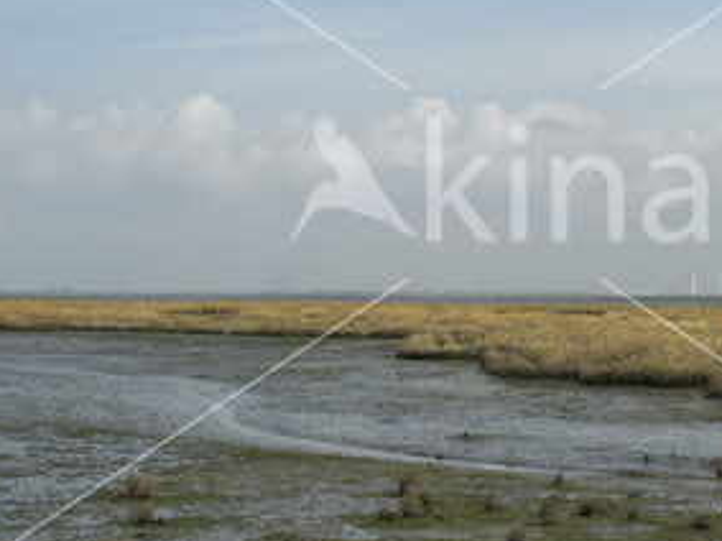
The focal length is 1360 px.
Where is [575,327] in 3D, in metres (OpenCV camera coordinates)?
(9.82, 2.66, 61.79)

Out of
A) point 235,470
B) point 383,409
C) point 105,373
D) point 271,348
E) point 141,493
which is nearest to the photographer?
point 141,493

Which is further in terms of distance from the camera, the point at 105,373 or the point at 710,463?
the point at 105,373

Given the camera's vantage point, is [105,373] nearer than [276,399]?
No

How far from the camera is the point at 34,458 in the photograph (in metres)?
22.8

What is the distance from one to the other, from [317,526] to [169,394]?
23734 millimetres

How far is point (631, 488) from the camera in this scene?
1936 cm

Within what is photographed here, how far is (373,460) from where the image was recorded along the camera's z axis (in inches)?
915

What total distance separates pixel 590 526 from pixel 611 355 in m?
27.5

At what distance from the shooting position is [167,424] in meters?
29.5

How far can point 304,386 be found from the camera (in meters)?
41.6

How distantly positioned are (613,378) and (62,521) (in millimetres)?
25641

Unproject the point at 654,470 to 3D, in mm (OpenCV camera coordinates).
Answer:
(4748, 3250, 21824)

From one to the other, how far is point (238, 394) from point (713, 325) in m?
29.9

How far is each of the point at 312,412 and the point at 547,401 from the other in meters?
6.18

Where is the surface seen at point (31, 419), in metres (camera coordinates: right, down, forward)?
(-6.85, 3.11, 29.67)

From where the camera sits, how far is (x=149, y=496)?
17964 millimetres

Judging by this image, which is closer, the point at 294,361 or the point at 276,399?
the point at 276,399

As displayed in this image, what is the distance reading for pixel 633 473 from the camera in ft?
70.7

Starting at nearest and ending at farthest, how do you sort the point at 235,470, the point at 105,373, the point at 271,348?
the point at 235,470
the point at 105,373
the point at 271,348

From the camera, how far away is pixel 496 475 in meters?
21.0

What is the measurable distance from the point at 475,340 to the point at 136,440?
36.3m

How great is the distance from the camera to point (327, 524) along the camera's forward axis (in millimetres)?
16115
